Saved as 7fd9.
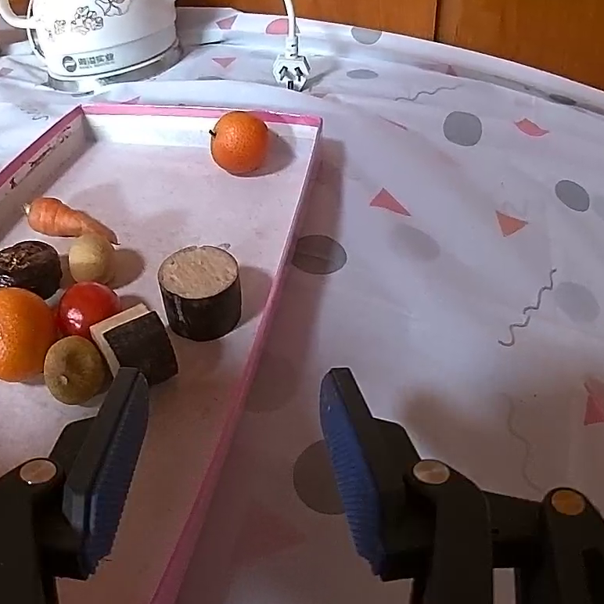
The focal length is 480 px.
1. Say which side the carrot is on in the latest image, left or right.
left
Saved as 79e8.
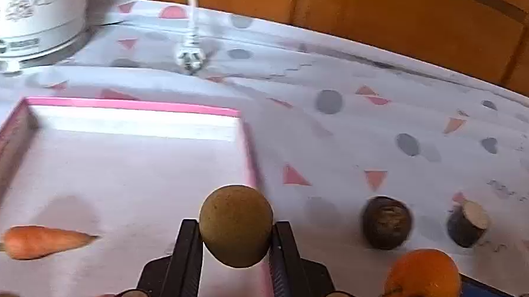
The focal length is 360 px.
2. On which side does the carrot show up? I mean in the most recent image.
left
